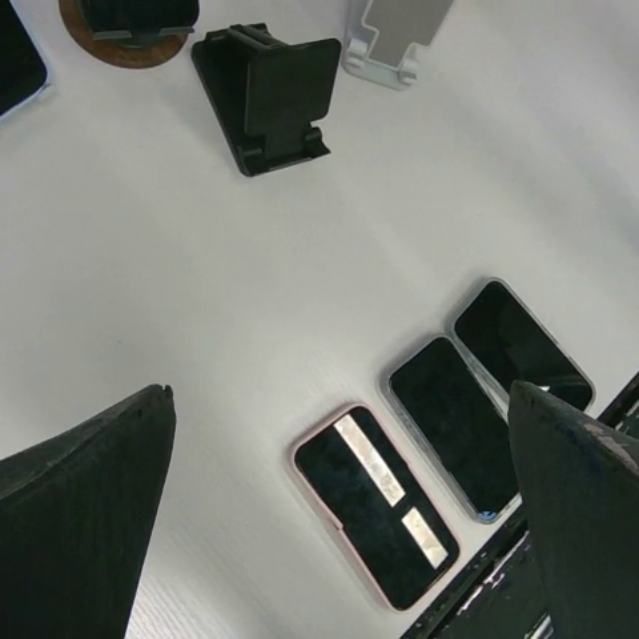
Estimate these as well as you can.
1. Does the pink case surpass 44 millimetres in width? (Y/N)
Y
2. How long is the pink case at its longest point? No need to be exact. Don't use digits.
one hundred forty-four millimetres
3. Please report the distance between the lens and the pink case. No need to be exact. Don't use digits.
four hundred thirty millimetres
